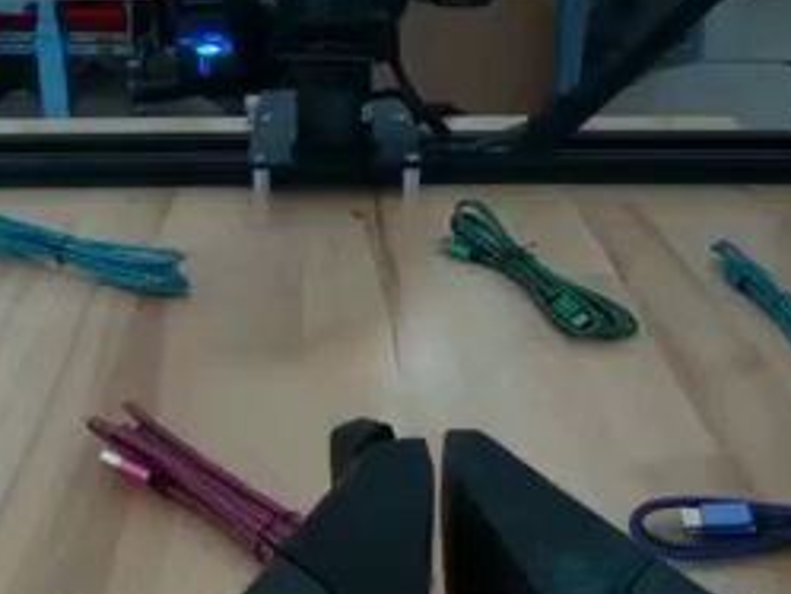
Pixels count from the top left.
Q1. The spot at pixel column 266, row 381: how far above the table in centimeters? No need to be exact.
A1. 0

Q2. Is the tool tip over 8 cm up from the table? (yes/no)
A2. yes

